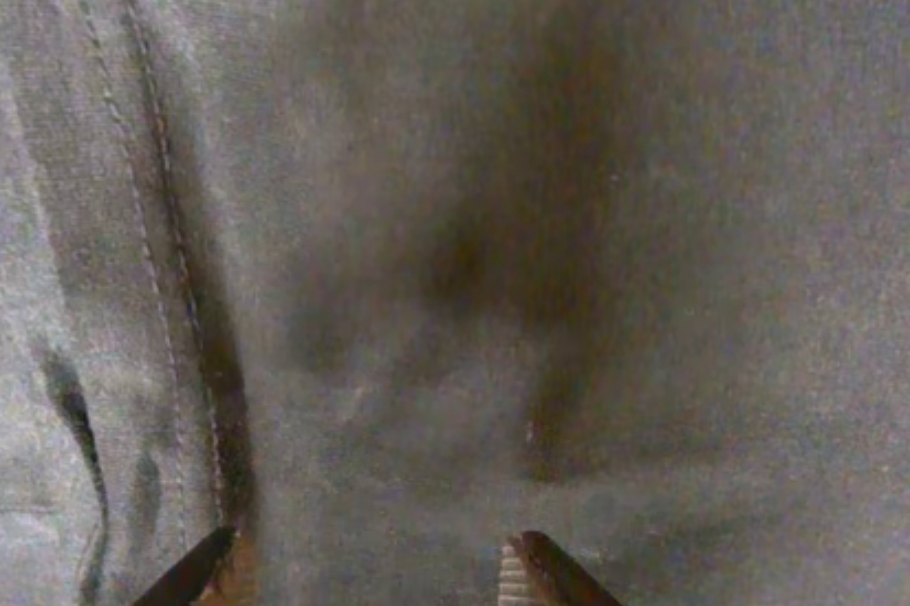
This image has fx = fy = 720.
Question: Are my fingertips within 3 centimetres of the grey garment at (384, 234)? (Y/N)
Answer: N

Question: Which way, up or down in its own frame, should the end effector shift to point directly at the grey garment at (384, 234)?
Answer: up

